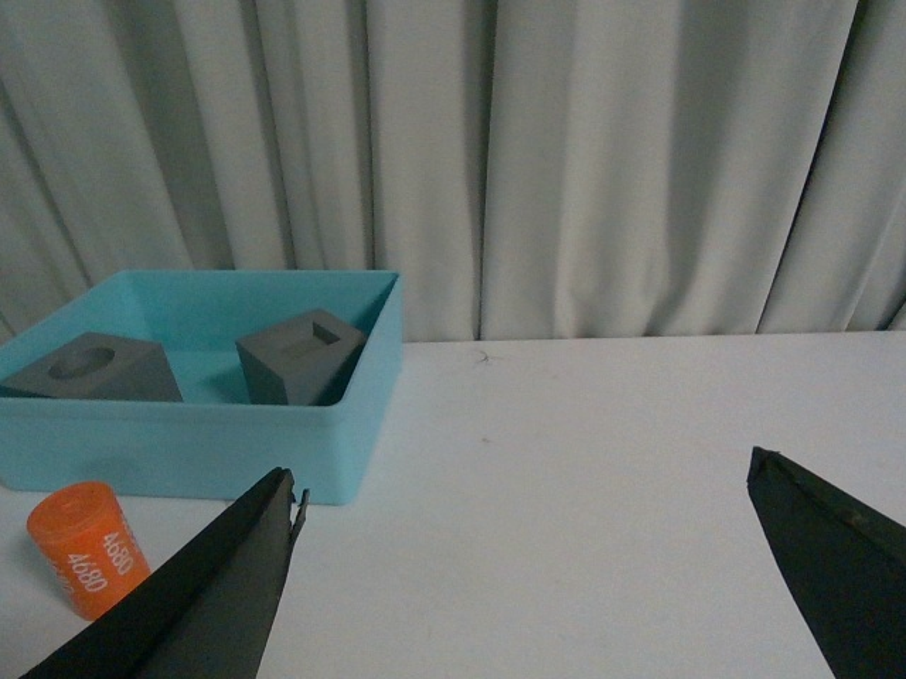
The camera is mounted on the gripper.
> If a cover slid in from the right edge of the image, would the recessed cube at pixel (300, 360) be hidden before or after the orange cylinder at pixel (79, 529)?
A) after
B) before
B
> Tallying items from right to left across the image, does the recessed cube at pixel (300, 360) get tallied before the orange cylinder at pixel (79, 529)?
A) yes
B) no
A
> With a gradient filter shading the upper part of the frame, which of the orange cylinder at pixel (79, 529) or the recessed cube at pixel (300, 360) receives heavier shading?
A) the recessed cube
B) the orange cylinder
A
